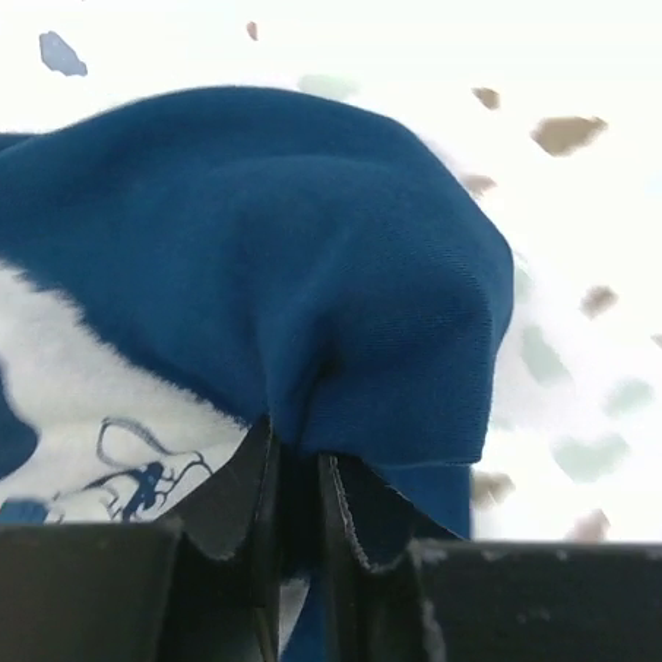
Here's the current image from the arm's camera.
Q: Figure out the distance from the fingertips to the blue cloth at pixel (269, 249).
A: 4.7cm
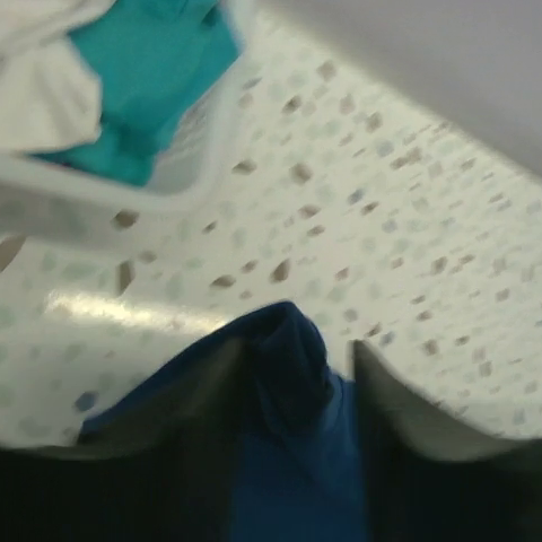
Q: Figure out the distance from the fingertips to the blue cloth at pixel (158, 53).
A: 19.7cm
